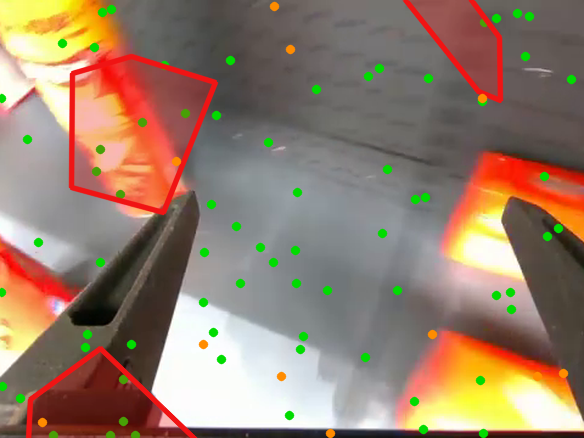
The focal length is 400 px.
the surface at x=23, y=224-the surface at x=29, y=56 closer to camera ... The surface at x=29, y=56.
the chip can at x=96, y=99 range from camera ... 0.299 m.
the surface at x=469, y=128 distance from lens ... 0.343 m.
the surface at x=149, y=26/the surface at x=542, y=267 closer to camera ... The surface at x=542, y=267.
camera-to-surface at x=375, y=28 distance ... 0.314 m.
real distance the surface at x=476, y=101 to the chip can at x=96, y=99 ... 0.297 m.
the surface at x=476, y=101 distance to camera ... 0.322 m.
